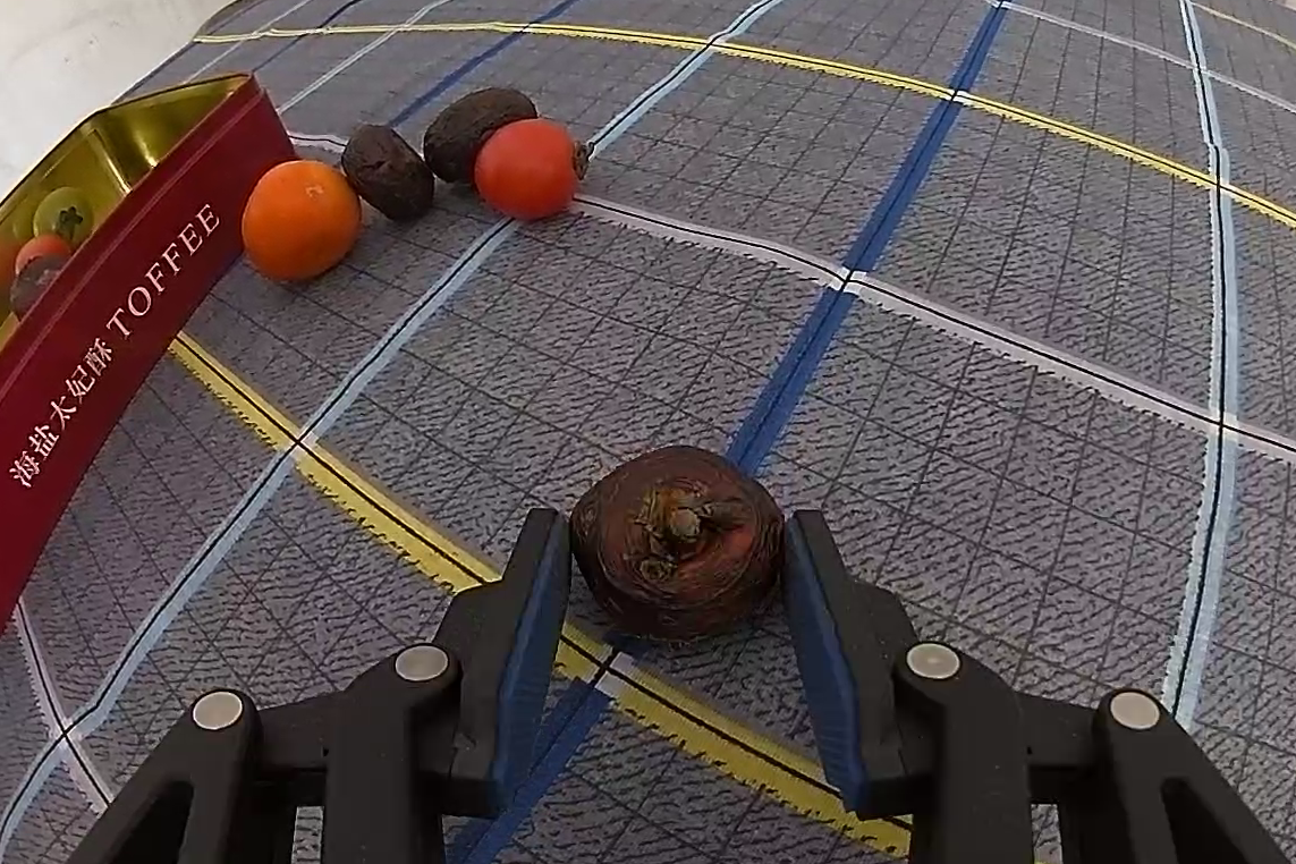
If the two objects were slid sideways until they lined up along the camera's line of sight, which would be blocked from view, the dark brown wrinkled fruit at (675, 541) or the red fruit at (530, 167)? Answer: The red fruit.
If someone viewed this photo upside down, would the dark brown wrinkled fruit at (675, 541) look higher than the red fruit at (530, 167) to them? Answer: Yes.
In top-left-origin pixel coordinates, would checking whether the y of the dark brown wrinkled fruit at (675, 541) is below the y of the red fruit at (530, 167) numerically return true? Answer: No.
Starting at the camera, which would the arm touch after the shorter straight move, the dark brown wrinkled fruit at (675, 541) or the red fruit at (530, 167)? Answer: The dark brown wrinkled fruit.
